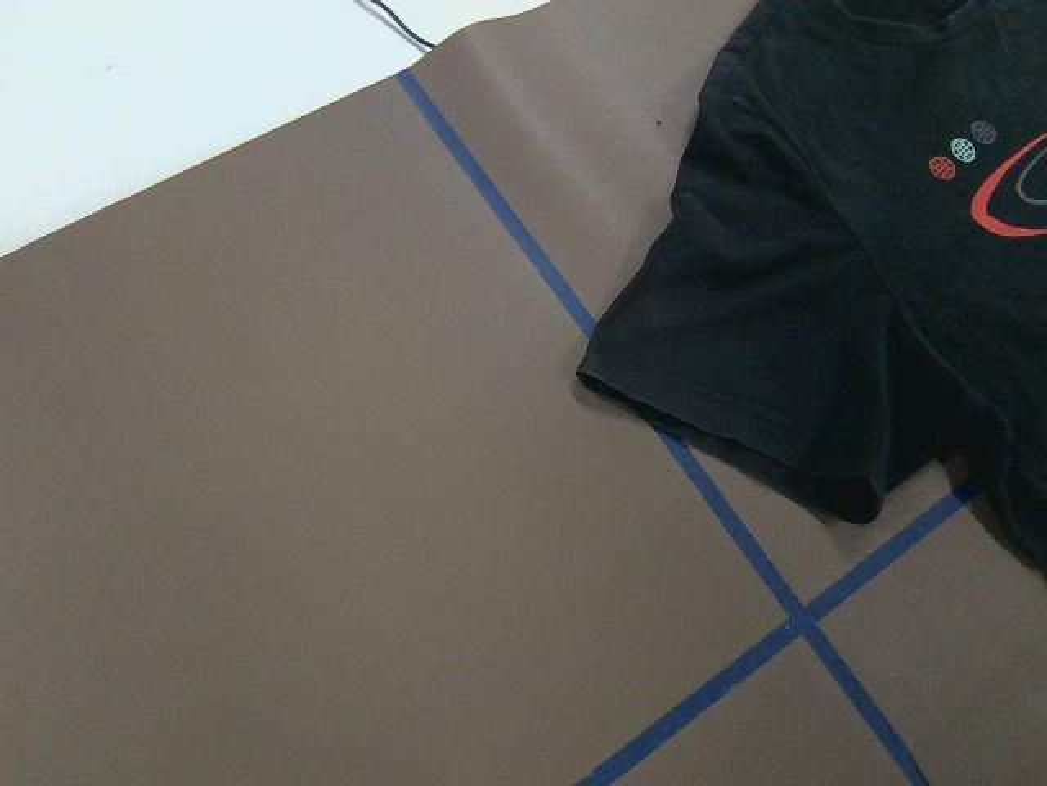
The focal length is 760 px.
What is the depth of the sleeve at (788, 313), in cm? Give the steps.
True size: about 19.3 cm
Endpoints: (657, 242), (961, 407)
Apparent size = sqrt((961 - 657)^2 + (407 - 242)^2) = 346 px
Depth = focal length * true size / apparent size = 760 * 19.3 / 346 = 42.4 cm
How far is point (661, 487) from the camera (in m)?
0.409
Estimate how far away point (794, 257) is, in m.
0.456
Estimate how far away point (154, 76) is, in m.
0.588
